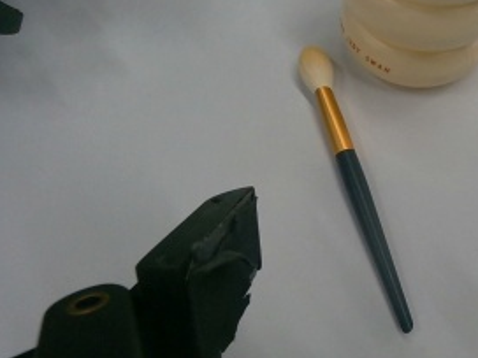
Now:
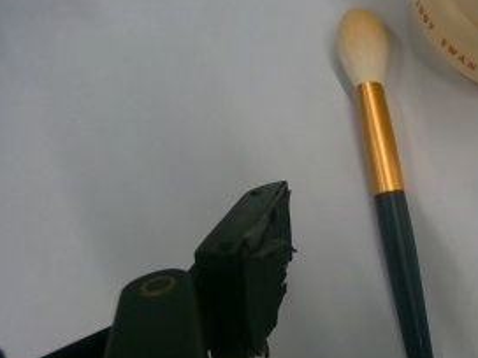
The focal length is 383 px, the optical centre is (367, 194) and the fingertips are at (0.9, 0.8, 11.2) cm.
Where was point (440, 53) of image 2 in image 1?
[366, 67]
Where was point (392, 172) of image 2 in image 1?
[345, 140]
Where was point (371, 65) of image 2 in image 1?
[323, 77]
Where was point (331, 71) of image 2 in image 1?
[296, 89]
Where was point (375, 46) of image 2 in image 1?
[324, 66]
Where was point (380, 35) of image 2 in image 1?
[327, 62]
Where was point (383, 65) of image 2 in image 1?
[331, 79]
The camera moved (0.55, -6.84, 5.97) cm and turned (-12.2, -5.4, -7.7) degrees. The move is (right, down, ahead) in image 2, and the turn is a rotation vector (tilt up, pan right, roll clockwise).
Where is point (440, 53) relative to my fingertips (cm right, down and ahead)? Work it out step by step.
Same point in image 1: (366, 67)
Lens distortion: small
Without the rotation = (366, 67) rotated by (12.2, 5.4, 7.7) degrees = (429, -29)
Parallax in y = -29 - 53 = -82 px
Pixels from centre = -29 - 194 = -223 px
Depth = (focal length * move down - pixels from centre * move ahead) / parallax = (383 * (-6.84) - (-223) * 5.97) / (-82) = (-2619.72 - (-1331.31)) / (-82) = -1288.41 / (-82) = 15.7 cm
Right of the camera = (x - centre x) * depth / focal length = (440 - 367) * 15.7 / 383 = 3.0 cm
Down from the camera = (y - centre y) * depth / focal length = (53 - 194) * 15.7 / 383 = -5.8 cm
From the fingertips = (right, down, depth) - fingertips = (3.0, -5.8, 15.7) - (0.9, 0.8, 11.2) = (2.1, -6.6, 4.5) cm
Between the fingers? no
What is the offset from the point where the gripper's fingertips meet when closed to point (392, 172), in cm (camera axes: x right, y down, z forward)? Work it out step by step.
Same point in image 1: (345, 140)
Lens distortion: small
Without the rotation = (345, 140) rotated by (12.2, 5.4, 7.7) degrees = (394, 53)
Parallax in y = 53 - 172 = -119 px
Pixels from centre = 53 - 194 = -141 px
Depth = (focal length * move down - pixels from centre * move ahead) / parallax = (383 * (-6.84) - (-141) * 5.97) / (-119) = (-2619.72 - (-841.77)) / (-119) = -1777.95 / (-119) = 14.9 cm
Right of the camera = (x - centre x) * depth / focal length = (392 - 367) * 14.9 / 383 = 1.0 cm
Down from the camera = (y - centre y) * depth / focal length = (172 - 194) * 14.9 / 383 = -0.9 cm
From the fingertips = (right, down, depth) - fingertips = (1.0, -0.9, 14.9) - (0.9, 0.8, 11.2) = (0.1, -1.7, 3.7) cm
Between the fingers? no
